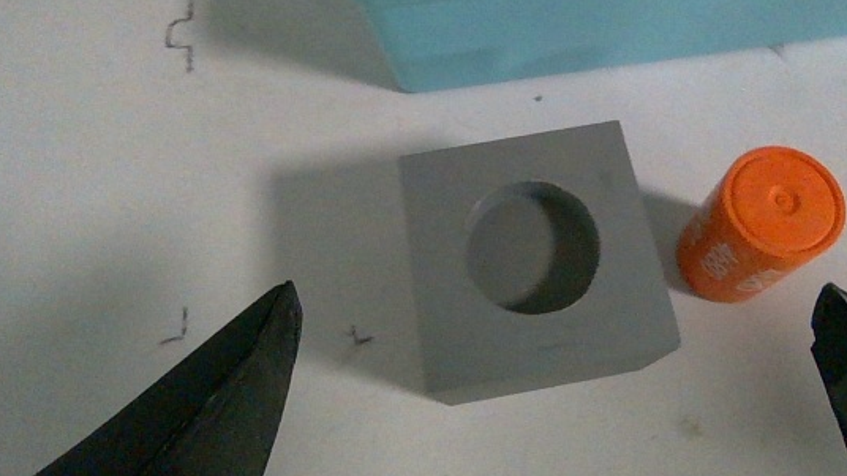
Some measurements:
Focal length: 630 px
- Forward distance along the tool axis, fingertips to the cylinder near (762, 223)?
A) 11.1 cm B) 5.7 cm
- A
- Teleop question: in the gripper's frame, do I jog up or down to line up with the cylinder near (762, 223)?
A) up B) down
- B
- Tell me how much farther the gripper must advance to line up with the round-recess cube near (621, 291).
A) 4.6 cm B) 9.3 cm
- B
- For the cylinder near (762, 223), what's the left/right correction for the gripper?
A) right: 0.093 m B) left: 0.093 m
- A
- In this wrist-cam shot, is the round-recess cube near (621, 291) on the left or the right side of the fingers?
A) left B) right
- B
